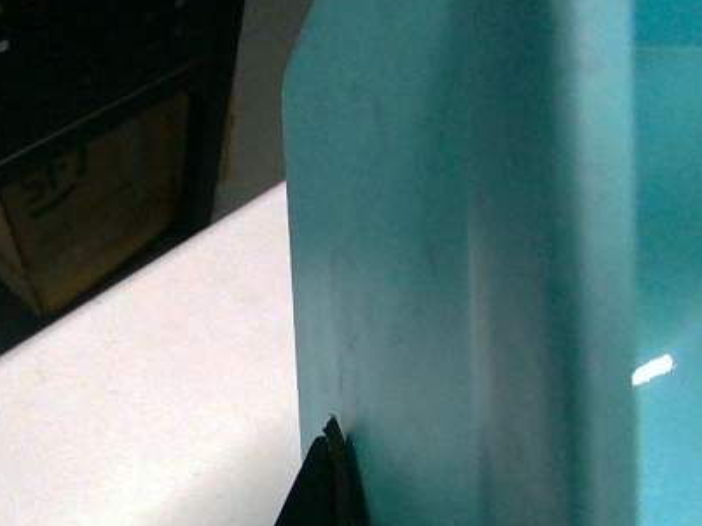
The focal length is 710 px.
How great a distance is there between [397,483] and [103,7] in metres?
0.61

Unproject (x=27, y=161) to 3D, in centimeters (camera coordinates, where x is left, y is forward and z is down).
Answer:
(28.8, 61.6, -9.1)

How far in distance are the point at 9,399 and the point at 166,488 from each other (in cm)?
8.8

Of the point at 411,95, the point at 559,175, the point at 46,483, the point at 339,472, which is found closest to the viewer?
the point at 559,175

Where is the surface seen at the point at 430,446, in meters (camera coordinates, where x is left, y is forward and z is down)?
(-0.007, 0.067, 0.017)

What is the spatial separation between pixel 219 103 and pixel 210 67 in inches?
2.47

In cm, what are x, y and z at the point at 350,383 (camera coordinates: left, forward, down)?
(0.0, 9.6, 1.6)

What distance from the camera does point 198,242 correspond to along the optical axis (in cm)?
40.4

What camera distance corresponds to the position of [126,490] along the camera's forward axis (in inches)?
12.16

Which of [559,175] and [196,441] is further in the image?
[196,441]

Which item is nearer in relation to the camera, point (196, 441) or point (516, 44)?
point (516, 44)

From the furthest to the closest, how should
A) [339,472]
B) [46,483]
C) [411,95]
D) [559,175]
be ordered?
[46,483] → [339,472] → [411,95] → [559,175]

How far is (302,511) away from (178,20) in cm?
68.4

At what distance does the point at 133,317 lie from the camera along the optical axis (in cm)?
36.3

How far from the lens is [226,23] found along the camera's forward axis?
75.4 cm

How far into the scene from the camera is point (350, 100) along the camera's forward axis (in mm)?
87

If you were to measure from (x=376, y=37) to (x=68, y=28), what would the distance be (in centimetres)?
58.1

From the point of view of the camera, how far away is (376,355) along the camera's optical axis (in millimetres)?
83

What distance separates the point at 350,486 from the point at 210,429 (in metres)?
0.26

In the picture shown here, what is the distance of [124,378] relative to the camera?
1.118 ft

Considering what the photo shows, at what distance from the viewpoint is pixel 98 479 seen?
0.31 meters

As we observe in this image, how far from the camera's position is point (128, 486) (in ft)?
1.02
